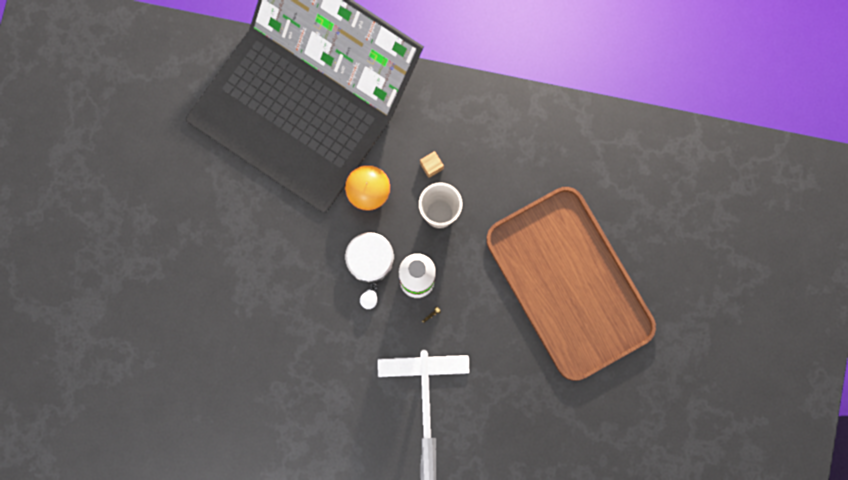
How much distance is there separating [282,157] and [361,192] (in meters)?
0.174

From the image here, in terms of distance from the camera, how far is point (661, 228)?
233.6cm

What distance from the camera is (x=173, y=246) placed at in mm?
2328

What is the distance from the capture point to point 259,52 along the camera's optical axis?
2370mm

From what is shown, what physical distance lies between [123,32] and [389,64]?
0.515 meters

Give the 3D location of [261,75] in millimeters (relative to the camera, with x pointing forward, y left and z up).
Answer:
(2363, 297, 301)

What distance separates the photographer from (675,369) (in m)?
2.298

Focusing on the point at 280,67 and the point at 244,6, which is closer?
the point at 280,67

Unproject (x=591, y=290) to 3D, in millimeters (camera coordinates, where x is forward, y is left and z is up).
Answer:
(2315, -300, -90)

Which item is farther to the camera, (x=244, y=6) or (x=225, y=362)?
(x=244, y=6)

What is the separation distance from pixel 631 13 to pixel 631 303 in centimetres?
124.6

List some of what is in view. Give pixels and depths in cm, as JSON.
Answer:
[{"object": "tray", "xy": [570, 283], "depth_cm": 231.7}, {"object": "bulb", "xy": [369, 297], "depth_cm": 228.6}]

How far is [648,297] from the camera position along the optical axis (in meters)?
2.317

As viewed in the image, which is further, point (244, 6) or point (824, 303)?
point (244, 6)

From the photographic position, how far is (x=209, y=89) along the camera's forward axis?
235.9 cm

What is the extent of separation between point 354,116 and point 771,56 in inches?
56.01

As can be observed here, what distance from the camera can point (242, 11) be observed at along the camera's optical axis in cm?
332.8

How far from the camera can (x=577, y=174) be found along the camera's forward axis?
7.711ft
